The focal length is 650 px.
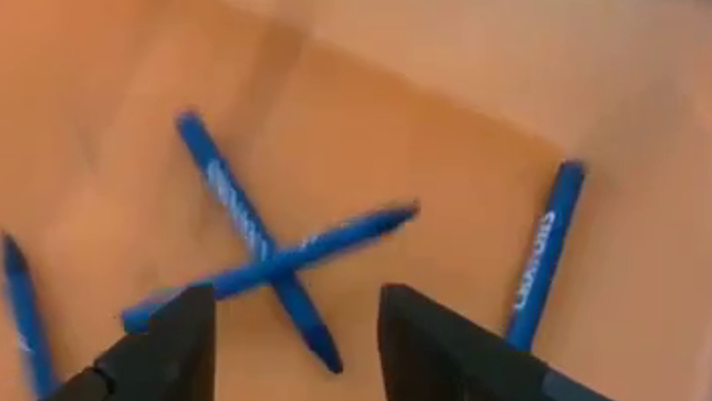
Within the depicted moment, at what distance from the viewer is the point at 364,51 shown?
0.715 feet

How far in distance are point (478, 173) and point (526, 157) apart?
0.017m

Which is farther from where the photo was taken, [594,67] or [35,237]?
[594,67]

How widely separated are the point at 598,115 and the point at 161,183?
0.474ft

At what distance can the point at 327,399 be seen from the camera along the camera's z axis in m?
0.187

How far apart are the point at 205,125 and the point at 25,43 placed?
0.214ft

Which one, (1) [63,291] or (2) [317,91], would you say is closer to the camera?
(1) [63,291]

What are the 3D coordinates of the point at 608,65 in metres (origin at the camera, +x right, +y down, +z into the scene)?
(0.084, -0.046, 0.235)

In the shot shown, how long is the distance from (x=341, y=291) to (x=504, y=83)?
0.292 feet

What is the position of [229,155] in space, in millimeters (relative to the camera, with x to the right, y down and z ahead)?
(-40, -14, 200)

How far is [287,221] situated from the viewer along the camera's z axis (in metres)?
0.198

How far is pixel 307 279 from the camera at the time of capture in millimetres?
195

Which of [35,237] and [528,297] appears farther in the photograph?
[528,297]

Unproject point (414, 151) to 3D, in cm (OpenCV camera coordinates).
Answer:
(1.7, -1.6, 21.2)

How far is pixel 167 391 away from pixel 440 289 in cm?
14.4

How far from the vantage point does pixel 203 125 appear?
0.649 ft

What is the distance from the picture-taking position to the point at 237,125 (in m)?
0.203

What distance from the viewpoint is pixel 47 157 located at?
0.188 metres

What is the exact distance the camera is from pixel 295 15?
0.711 feet

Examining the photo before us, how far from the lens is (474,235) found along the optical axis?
20.9 cm

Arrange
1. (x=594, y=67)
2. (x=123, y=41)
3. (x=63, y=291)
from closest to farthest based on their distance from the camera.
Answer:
(x=63, y=291) → (x=123, y=41) → (x=594, y=67)

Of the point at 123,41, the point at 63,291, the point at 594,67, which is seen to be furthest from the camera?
the point at 594,67

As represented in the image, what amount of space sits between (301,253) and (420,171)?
47 millimetres
